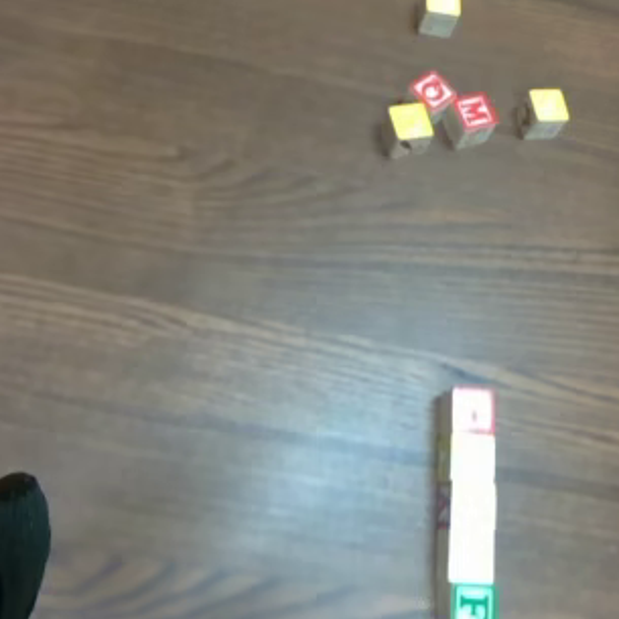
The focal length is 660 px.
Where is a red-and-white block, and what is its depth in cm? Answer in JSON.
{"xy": [469, 128], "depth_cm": 52.6}
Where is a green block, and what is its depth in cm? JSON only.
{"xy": [473, 601], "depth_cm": 40.6}
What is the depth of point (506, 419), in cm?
48.1
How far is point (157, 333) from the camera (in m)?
0.45
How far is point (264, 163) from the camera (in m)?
0.51
